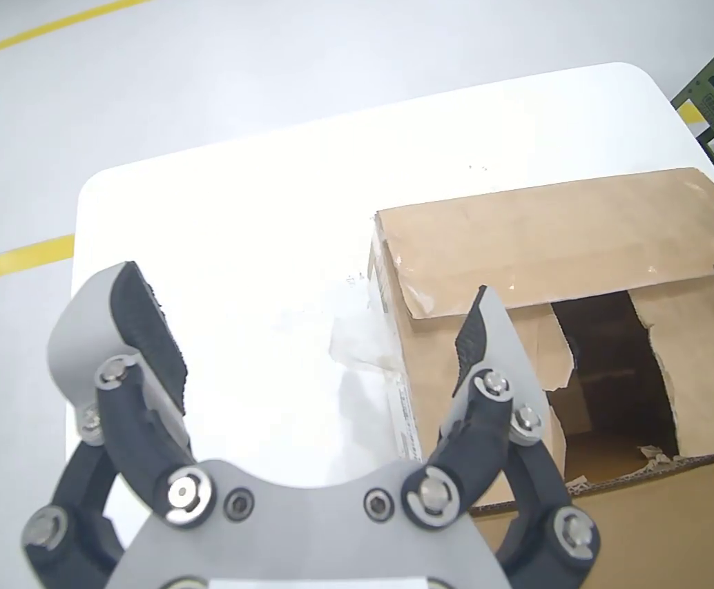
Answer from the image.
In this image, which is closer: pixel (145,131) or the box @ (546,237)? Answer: the box @ (546,237)
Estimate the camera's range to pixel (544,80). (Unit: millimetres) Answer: approx. 546 millimetres
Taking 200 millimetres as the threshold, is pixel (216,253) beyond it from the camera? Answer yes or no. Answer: yes
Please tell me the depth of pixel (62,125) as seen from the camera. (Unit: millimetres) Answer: approx. 1194 millimetres
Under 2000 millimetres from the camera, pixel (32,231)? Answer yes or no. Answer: yes
